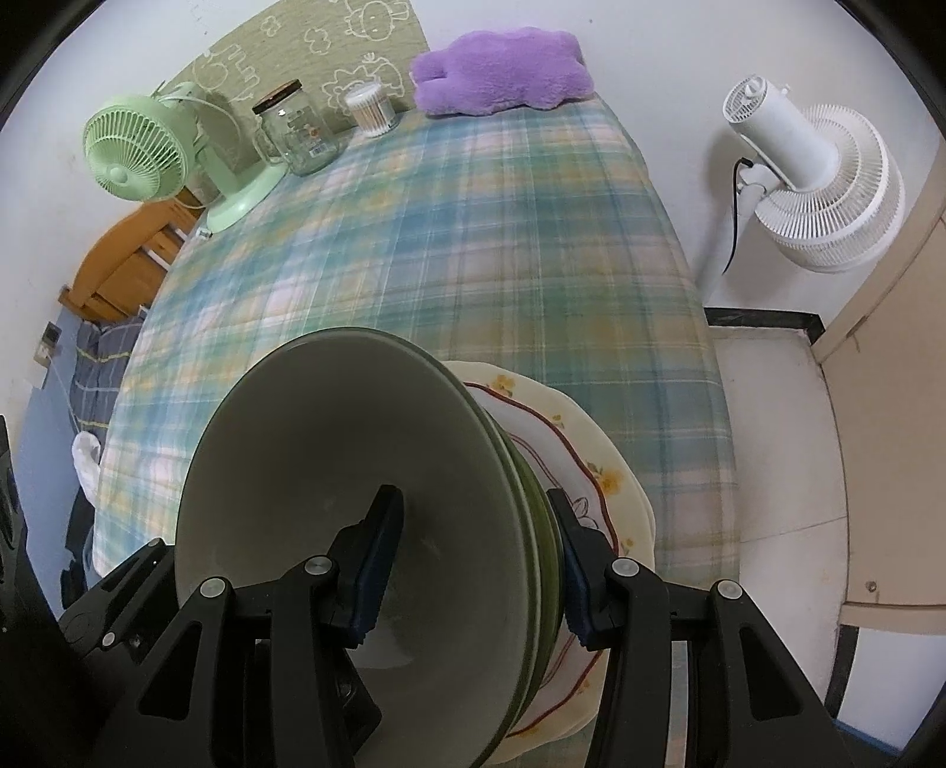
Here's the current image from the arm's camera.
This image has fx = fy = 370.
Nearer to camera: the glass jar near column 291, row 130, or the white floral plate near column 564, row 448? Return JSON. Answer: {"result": "white floral plate"}
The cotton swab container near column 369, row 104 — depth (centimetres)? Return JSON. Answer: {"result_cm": 34.5}
